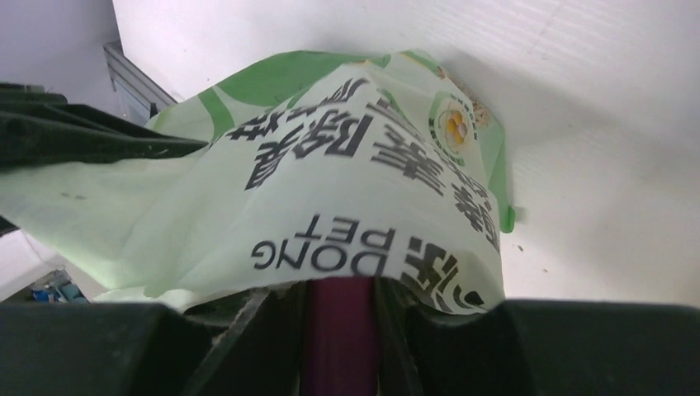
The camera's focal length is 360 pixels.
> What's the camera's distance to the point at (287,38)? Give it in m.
0.324
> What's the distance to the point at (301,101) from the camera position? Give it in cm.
13.8
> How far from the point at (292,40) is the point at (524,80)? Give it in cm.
20.3
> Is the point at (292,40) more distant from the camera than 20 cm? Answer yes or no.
Yes.
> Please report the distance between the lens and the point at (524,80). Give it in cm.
21.7
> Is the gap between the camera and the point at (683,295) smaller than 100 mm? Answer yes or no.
No.
